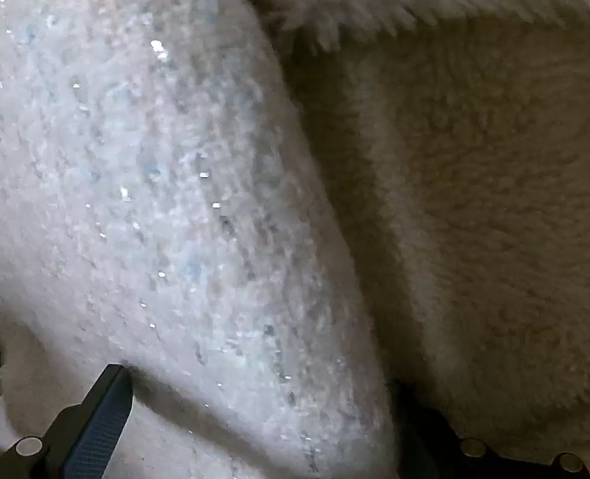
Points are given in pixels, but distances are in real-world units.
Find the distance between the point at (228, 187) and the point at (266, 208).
approx. 0.3 in
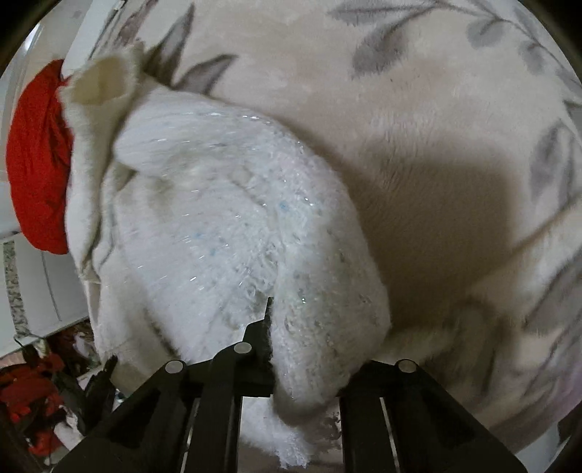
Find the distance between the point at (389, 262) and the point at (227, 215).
approx. 3.8 in
